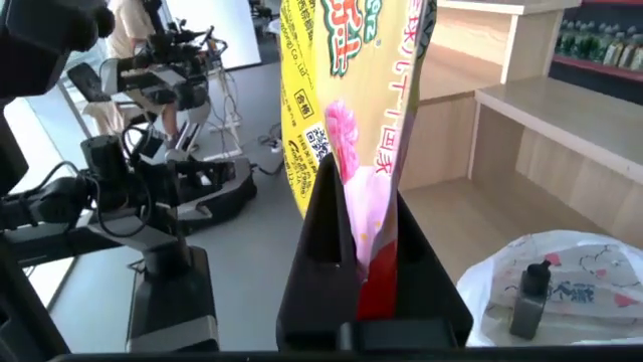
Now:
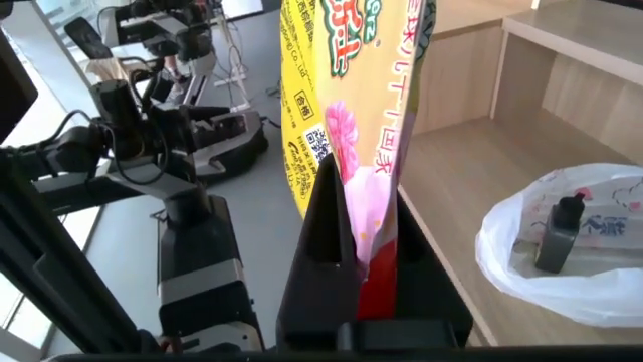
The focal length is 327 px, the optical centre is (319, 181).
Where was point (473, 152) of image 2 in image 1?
[451, 212]
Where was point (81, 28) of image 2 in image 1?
[84, 72]
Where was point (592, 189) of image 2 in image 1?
[560, 255]
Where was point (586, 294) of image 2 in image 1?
out of view
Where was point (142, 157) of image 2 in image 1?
[125, 209]
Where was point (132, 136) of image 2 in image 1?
[117, 189]
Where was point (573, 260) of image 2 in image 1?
[547, 327]
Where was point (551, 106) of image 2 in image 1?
[524, 170]
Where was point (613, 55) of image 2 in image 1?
[570, 132]
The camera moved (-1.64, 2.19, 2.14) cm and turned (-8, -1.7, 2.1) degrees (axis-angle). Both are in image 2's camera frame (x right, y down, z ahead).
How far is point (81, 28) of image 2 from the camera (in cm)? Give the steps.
Match in image 1: (84, 72)
Lens distortion: small
Without the rotation = (84, 72) rotated by (8, 1.7, -2.1) degrees = (81, 31)
Shift in y = 31 - 28 = 3 px, too small to triangulate
Depth by eye ≈ 239.8 cm
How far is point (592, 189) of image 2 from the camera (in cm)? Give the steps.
Match in image 1: (560, 255)
Lens distortion: small
Without the rotation = (560, 255) rotated by (8, 1.7, -2.1) degrees = (572, 200)
Shift in x = 572 - 592 = -20 px
Pixels from centre = 572 - 319 = 253 px
Depth = (focal length × move right - pixels from centre × move ahead) / shift = (327 × (-1.64) - 253 × 2.14) / (-20) = (-536.28 - 541.42) / (-20) = -1077.7 / (-20) = 53.9 cm
